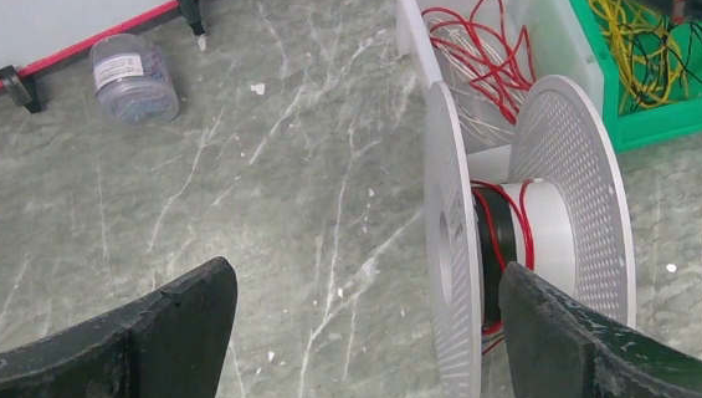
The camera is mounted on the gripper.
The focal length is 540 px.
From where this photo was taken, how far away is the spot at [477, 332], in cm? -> Somewhere near 21.6 cm.
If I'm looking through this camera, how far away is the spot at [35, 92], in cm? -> Close to 46.7 cm.
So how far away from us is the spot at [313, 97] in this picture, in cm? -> Close to 46.3 cm.
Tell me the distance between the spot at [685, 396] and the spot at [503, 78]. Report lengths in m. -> My estimate is 0.416 m.
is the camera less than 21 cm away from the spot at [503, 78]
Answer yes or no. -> No
